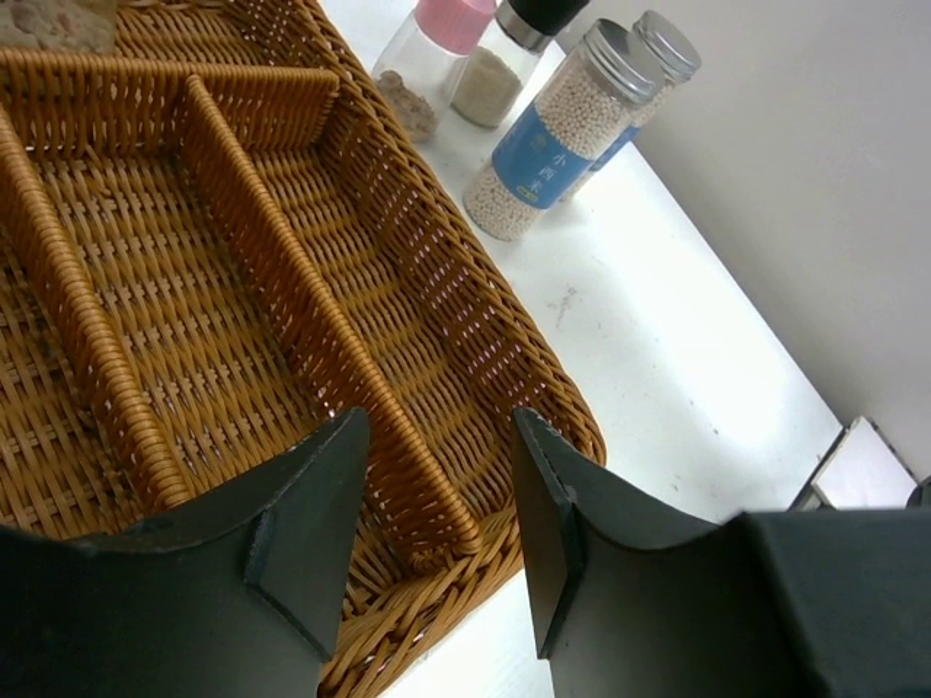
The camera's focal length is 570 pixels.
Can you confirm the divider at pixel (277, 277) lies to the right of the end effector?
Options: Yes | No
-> No
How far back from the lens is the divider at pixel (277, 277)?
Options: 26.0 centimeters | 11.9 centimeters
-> 26.0 centimeters
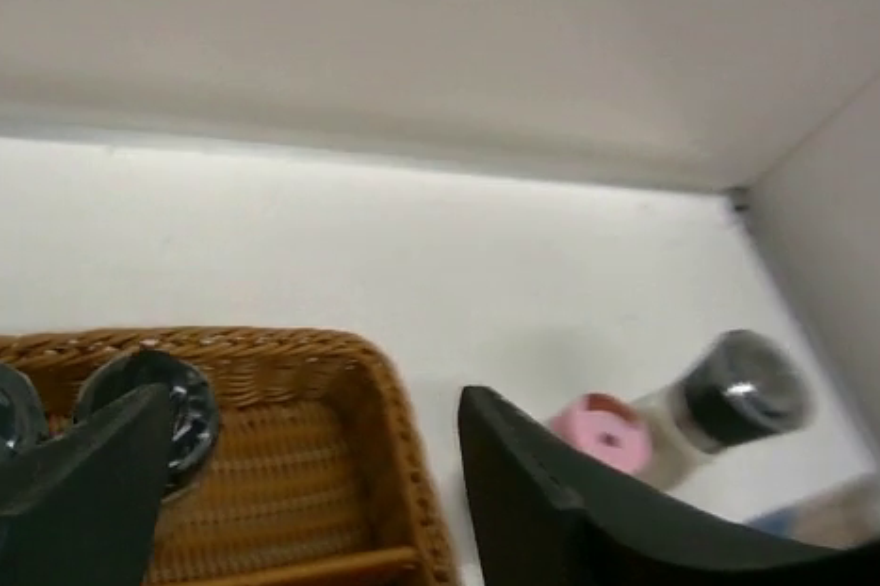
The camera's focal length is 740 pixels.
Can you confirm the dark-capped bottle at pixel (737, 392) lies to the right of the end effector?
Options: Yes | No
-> Yes
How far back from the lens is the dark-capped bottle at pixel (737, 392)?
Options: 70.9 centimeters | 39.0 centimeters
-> 39.0 centimeters
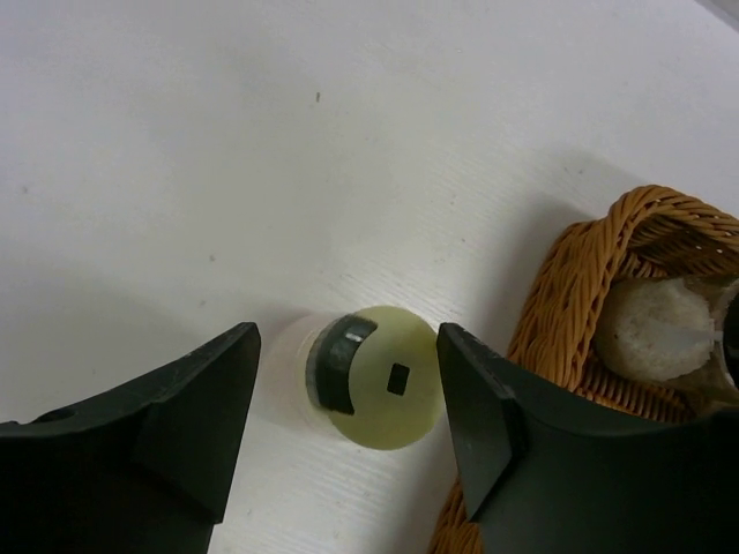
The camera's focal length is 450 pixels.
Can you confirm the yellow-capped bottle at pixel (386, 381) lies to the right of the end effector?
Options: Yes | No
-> Yes
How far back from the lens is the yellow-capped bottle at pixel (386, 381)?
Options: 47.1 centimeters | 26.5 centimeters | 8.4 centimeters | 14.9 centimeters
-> 14.9 centimeters
